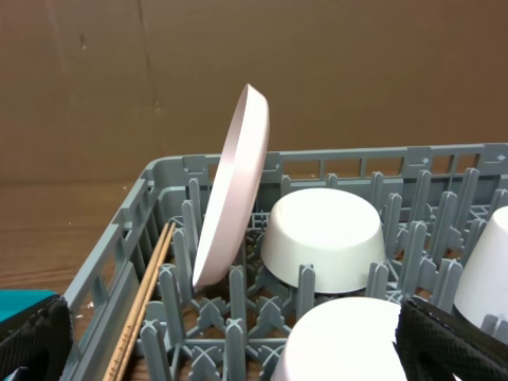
Would a move to the left bring the gripper in line with the small white cup @ (x=324, y=231)? (yes/no)
No.
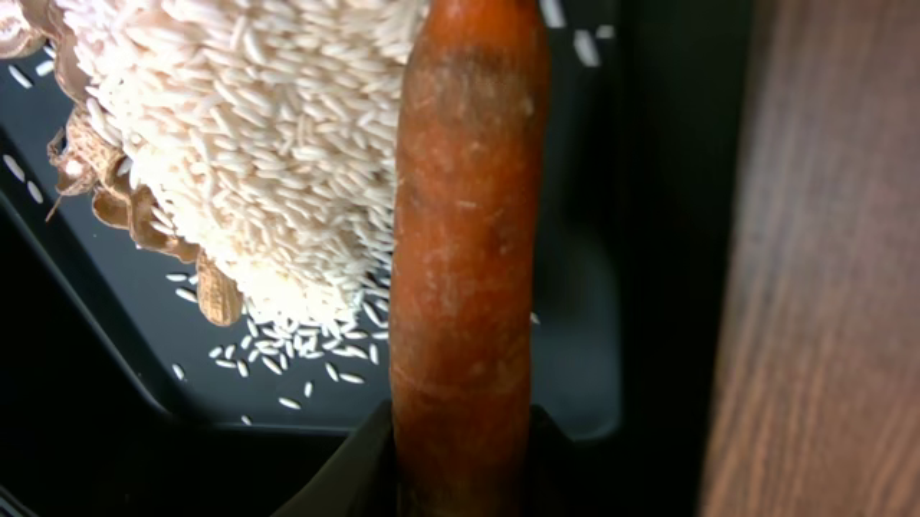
Would a move to the left bring the gripper in line with the black tray @ (x=154, y=331)? (yes/no)
Yes.
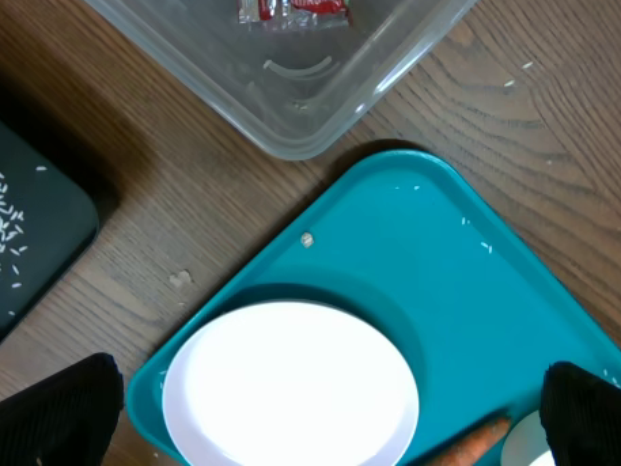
Would a move to the left bring the gripper in line with the carrot @ (x=487, y=438)? (yes/no)
No.
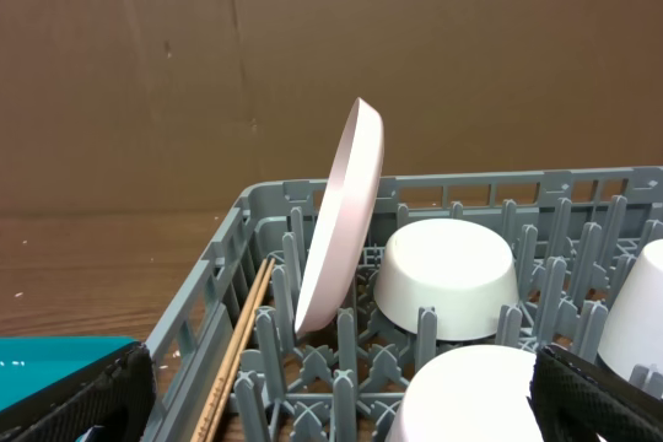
Would a move to the left bring the gripper in line with the small white cup @ (x=447, y=269)? (yes/no)
No.
